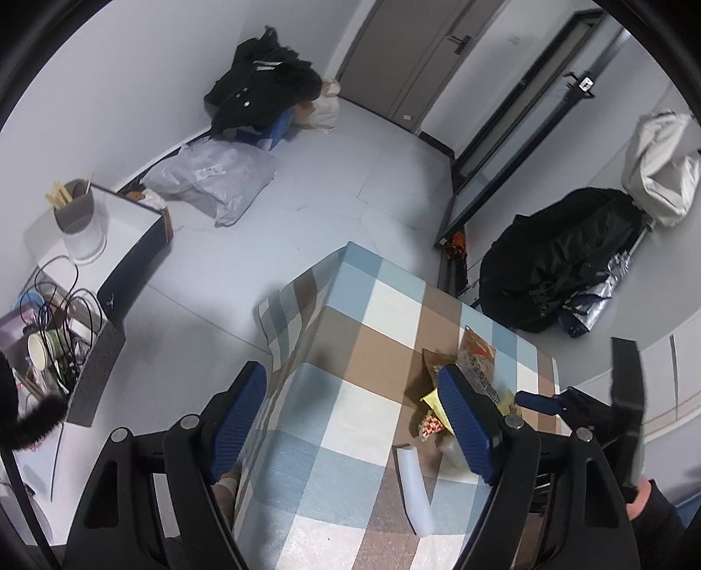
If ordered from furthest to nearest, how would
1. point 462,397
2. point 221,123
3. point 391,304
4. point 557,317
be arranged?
point 221,123, point 557,317, point 391,304, point 462,397

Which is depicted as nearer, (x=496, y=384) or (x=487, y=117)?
(x=496, y=384)

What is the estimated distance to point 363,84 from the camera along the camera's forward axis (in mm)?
1723

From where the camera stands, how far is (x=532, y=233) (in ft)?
1.689

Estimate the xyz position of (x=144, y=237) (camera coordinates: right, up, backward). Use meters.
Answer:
(-0.414, 0.124, -0.420)

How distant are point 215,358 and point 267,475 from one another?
0.478 m

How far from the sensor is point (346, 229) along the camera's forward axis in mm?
958

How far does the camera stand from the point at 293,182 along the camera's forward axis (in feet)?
3.221

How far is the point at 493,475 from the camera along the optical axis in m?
0.056

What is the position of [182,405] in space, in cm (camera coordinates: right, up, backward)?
(-36.8, -23.5, -48.0)

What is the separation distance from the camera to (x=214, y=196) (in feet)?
2.163

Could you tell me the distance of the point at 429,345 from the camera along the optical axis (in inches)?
11.18

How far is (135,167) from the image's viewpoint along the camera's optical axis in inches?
23.09

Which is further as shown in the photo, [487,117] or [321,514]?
[487,117]

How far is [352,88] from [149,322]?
227.7 cm

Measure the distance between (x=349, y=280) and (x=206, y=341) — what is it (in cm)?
46.5

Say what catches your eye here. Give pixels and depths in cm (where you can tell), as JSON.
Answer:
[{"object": "white box", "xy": [122, 237], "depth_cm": 46.8}, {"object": "foam strip", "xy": [414, 487], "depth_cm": 18.8}, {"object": "plastic bag", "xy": [210, 180], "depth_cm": 66.1}, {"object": "grey bin", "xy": [69, 368]}]

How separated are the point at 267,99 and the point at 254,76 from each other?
4.61 inches
